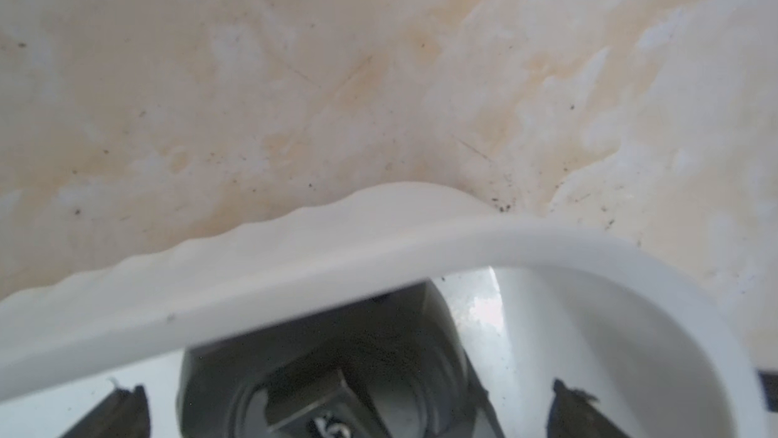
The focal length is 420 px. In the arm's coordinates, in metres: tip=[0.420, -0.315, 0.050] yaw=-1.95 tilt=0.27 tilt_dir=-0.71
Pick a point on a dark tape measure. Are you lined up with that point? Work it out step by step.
Dark tape measure: at (339, 430)
Where the gripper would land: (330, 402)
Gap right in the image ~ 0.001 m
Gap up in the image ~ 0.003 m
Image right, in the arm's axes = (cos(yaw), sin(yaw)) = (cos(-1.95), sin(-1.95)) = (-0.370, -0.929)
Image up, in the arm's axes = (-sin(yaw), cos(yaw)) = (0.929, -0.370)
Move = gap right * image right + gap up * image up = 0.001 * (-0.370, -0.929) + 0.003 * (0.929, -0.370) = (0.002, -0.002) m
New position = tip + move = (0.420, -0.315) + (0.002, -0.002) = (0.422, -0.317) m
Distance to move = sqrt(0.002**2 + (-0.002)**2) = 0.003 m
Lined up (within 0.02 m)? 0.003 < 0.02, so yes
